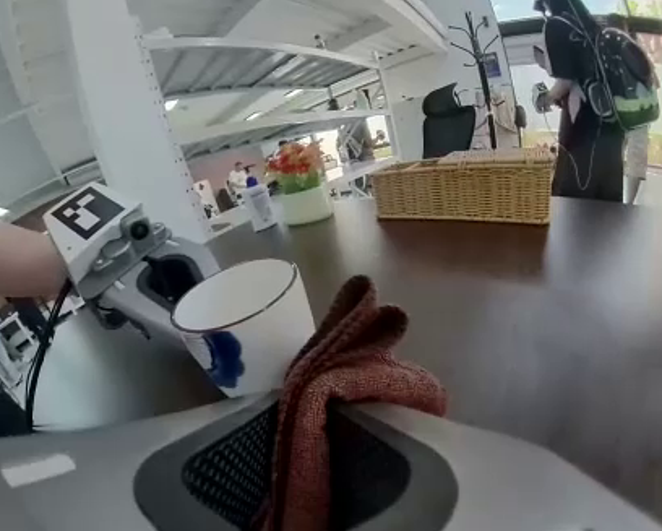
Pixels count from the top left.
Query: Report the depth value at the spot at pixel 249,90. Round it. Say it as you would aloud.
Result: One hundred fifty-seven centimetres.
Query: Report the depth value at the spot at pixel 364,362. Round it. Say it as you would aloud.
Result: Ten centimetres.
Query: Report the depth value at the cloth @ 326,385. Round it. Say it as you would aloud.
Result: Nine centimetres.
Query: Report the depth value at the spot at pixel 218,140. Round it. Say it as you would aloud.
Result: One hundred three centimetres.
Query: Report the depth value at the spot at pixel 318,237. Round it. Say it as you would aloud.
Result: Forty-seven centimetres.
Query: Report the depth value at the spot at pixel 305,65. Round it. Say it as you would aloud.
Result: One hundred forty-five centimetres.
